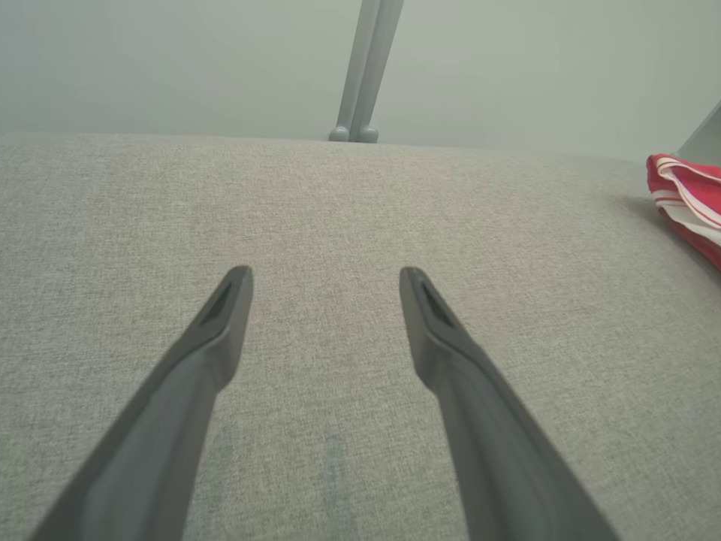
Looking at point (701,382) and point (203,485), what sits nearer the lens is point (203,485).
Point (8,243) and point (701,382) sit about 428mm from each other.
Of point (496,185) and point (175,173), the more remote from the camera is point (496,185).
